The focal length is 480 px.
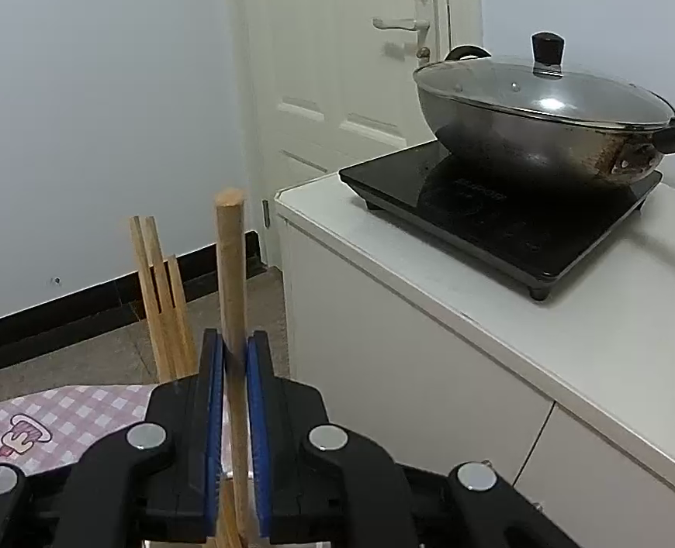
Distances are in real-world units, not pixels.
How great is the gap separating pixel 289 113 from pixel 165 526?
144.4cm

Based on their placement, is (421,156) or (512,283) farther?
(421,156)

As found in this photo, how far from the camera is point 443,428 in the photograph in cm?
45.1

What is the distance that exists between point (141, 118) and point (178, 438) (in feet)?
5.116

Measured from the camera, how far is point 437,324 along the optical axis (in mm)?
416

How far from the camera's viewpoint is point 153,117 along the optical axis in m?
1.438

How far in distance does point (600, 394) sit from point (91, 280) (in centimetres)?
164.2

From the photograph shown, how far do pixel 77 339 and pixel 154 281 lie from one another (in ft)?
5.027

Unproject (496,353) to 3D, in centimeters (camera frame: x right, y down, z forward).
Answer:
(12.9, 6.4, 36.6)

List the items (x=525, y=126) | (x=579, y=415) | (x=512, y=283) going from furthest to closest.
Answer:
1. (x=512, y=283)
2. (x=525, y=126)
3. (x=579, y=415)

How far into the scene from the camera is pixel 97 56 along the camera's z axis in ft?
4.050

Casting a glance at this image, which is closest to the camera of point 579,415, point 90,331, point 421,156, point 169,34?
point 579,415

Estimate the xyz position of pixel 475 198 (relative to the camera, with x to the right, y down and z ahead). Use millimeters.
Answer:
(145, -74, 477)

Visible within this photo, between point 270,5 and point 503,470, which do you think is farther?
point 270,5

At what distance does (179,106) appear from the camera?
1478 mm

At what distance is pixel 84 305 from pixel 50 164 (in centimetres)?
54.3

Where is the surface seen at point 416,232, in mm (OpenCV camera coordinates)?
(84, -43, 506)

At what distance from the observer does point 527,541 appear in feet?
0.205

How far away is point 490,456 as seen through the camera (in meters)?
0.408

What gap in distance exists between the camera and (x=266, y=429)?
86 millimetres

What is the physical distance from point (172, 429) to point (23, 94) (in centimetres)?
149.9

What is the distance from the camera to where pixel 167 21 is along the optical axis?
4.327ft

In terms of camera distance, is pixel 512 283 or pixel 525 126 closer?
pixel 525 126
